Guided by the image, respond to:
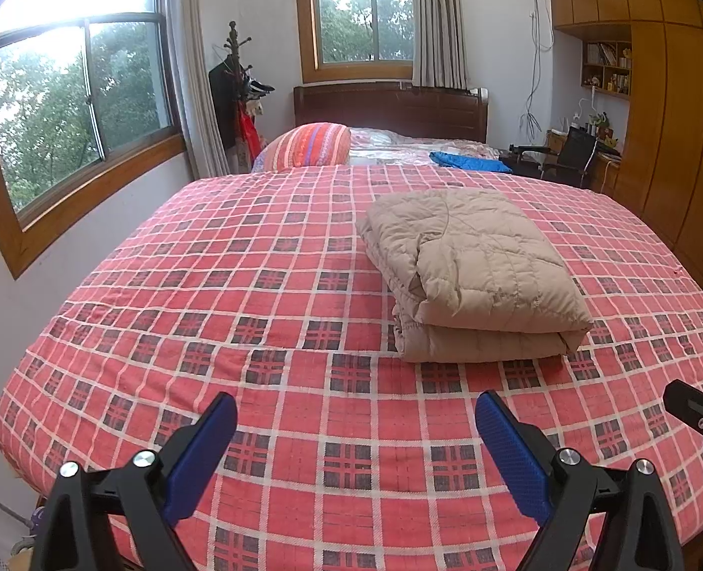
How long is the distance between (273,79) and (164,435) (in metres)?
2.995

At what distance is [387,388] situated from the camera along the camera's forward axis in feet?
0.919

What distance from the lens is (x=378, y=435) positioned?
242mm

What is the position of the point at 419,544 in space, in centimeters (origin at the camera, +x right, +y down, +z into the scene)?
(5.0, 18.9, 16.3)

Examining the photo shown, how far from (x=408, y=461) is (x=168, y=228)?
25.52 inches

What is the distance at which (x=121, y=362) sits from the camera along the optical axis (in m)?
0.296

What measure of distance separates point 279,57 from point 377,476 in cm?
309.4

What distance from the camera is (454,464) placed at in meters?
0.214

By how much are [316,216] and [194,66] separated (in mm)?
1810

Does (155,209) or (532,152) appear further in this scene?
(532,152)

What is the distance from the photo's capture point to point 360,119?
2.486 m

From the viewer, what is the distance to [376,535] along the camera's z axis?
17.3 centimetres

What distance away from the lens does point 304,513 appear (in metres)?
0.188

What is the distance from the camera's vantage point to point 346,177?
29.65 inches

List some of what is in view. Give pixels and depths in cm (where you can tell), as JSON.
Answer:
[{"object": "dark wooden headboard", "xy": [391, 109], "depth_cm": 240.5}, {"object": "wooden wardrobe", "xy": [681, 131]}, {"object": "blue cloth", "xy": [466, 161], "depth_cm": 166.7}, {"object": "striped orange pillow", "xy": [308, 144], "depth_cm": 147.8}, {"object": "red-and-white plaid bedspread", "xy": [265, 317], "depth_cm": 35.2}, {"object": "wooden-framed window", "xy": [75, 116]}]

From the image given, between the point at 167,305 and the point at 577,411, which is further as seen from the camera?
the point at 167,305

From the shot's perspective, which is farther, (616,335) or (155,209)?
(155,209)

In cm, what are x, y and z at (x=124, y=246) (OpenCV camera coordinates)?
(-51.0, -9.7, 55.5)
